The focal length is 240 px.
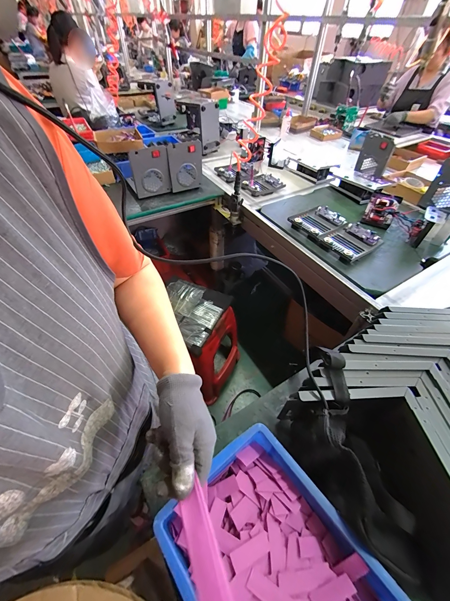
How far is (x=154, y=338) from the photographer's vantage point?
32.2 centimetres

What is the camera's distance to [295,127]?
1697 mm

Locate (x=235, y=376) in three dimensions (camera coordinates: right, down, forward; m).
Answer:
(0.059, 0.406, 1.313)

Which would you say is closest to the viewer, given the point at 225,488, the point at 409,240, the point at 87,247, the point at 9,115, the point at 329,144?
the point at 9,115

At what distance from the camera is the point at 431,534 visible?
36.4cm

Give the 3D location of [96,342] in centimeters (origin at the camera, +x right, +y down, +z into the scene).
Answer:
(-12.8, 4.2, 24.4)

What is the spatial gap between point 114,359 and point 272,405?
0.356m

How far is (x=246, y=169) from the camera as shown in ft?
4.056

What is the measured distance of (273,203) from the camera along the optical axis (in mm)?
1071

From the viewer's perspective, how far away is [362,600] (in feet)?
1.045

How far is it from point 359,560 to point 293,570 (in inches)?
3.32

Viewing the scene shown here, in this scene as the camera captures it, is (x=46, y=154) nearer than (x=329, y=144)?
Yes

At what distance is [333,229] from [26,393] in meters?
0.966

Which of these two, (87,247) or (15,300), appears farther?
(87,247)

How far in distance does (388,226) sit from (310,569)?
3.339ft

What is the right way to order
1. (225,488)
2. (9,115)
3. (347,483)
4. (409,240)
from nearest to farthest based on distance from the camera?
1. (9,115)
2. (347,483)
3. (225,488)
4. (409,240)

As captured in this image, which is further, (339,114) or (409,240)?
(339,114)

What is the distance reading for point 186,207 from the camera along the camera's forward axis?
3.554 feet

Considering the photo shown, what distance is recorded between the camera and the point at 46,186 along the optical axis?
19.3 centimetres

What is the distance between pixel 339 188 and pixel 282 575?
4.123 feet

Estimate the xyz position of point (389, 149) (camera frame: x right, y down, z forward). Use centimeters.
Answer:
(74.5, -68.4, 110.9)

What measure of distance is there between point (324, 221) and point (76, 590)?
3.549ft

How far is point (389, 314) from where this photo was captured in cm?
48.5
